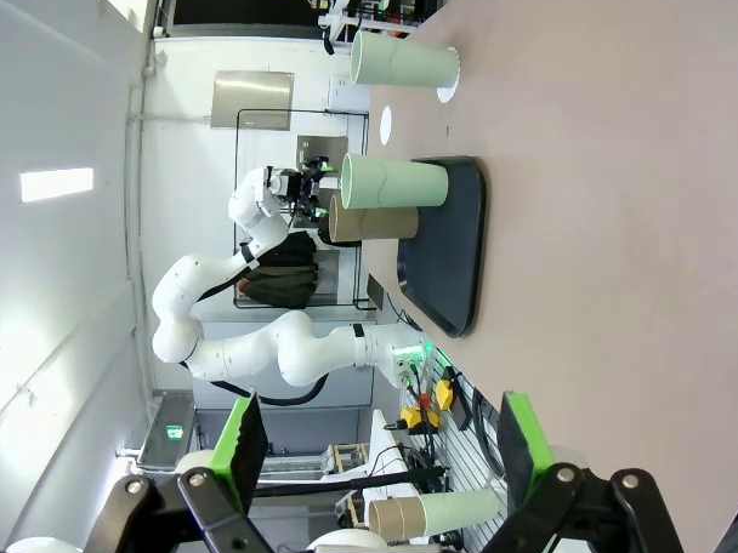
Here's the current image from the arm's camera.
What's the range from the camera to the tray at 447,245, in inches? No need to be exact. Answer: Roughly 27 in from the viewpoint.
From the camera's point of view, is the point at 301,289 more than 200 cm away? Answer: yes
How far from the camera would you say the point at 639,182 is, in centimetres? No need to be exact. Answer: Estimated at 30 cm.
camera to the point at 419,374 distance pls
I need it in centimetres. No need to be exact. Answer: Approximately 113 cm.
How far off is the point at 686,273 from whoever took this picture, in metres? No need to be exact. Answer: Estimated at 0.26 m.
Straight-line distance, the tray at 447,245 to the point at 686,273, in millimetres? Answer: Somewhere around 439 mm.
